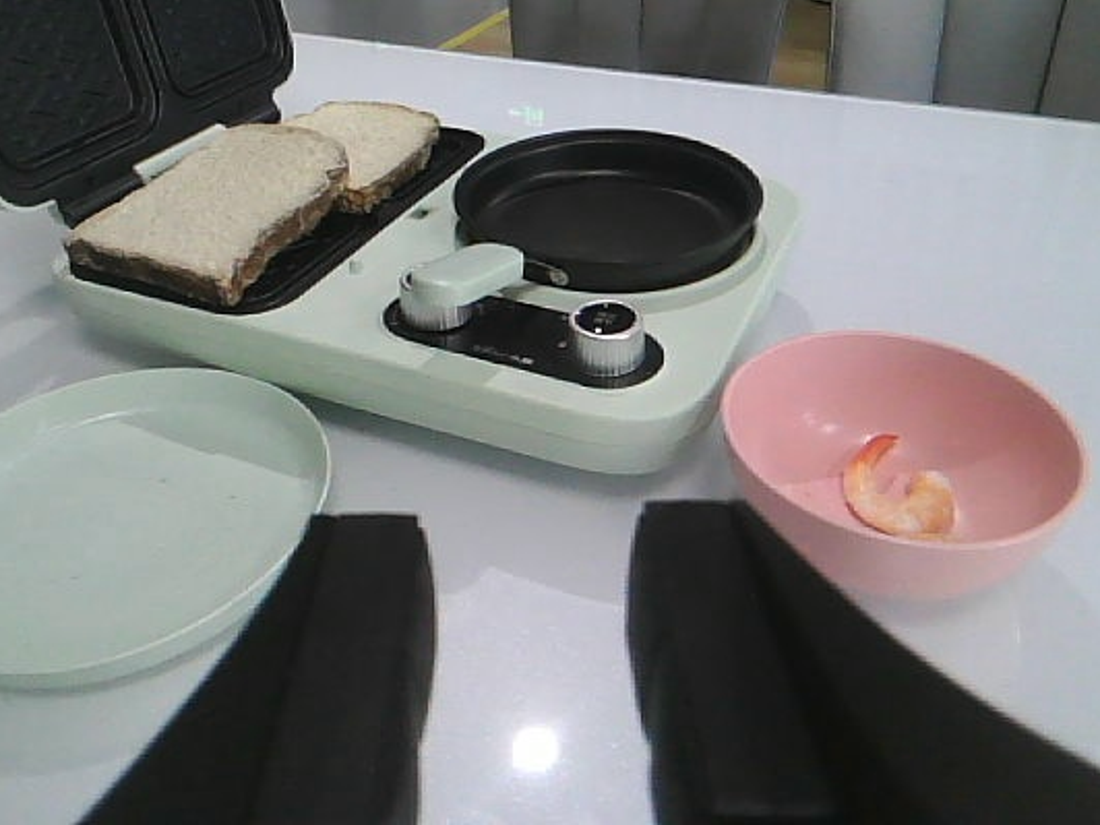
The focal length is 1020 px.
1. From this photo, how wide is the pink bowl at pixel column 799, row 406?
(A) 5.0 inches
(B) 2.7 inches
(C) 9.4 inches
A
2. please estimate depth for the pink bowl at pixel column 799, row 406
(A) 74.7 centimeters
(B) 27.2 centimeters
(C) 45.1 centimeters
C
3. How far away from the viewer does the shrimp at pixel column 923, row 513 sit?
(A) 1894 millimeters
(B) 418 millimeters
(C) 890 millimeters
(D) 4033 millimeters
B
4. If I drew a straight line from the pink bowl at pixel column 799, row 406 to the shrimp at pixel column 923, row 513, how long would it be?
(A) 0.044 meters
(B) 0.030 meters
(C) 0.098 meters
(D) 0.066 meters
D
